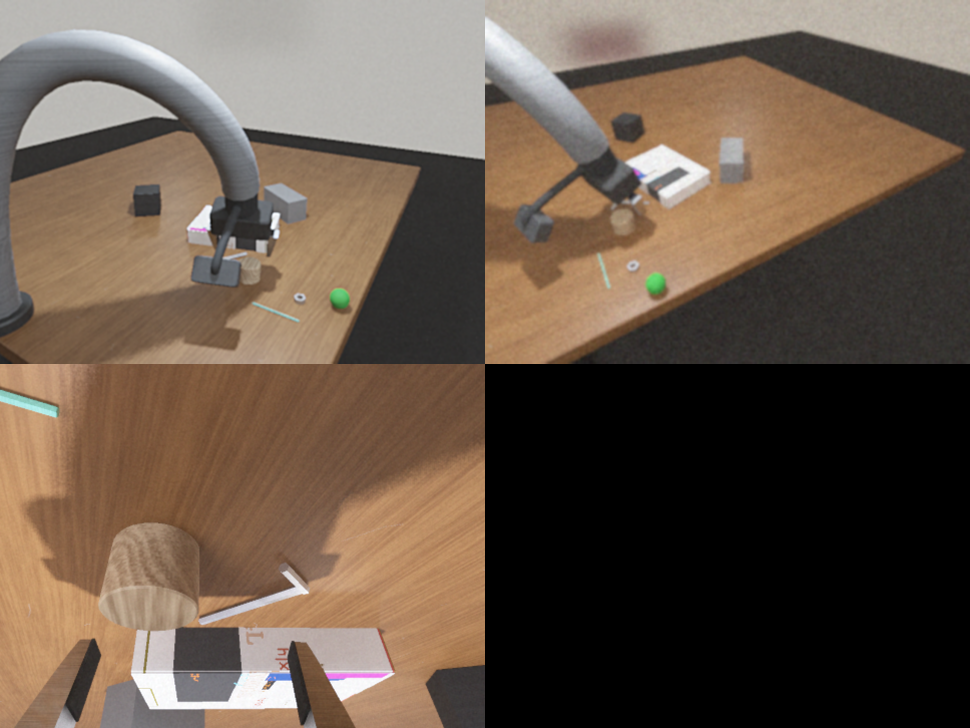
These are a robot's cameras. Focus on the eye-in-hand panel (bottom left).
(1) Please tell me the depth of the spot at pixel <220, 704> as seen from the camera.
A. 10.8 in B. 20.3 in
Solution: A
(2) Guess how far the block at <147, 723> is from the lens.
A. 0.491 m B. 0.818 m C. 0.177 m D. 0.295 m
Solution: D
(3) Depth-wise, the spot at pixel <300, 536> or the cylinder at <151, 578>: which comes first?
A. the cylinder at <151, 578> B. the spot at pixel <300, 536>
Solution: A
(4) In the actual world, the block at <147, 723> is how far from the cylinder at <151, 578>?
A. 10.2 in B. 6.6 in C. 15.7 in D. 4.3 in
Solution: A
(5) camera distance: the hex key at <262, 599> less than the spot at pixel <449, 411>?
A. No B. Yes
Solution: A
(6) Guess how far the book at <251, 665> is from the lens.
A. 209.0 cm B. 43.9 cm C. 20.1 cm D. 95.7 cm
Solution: C
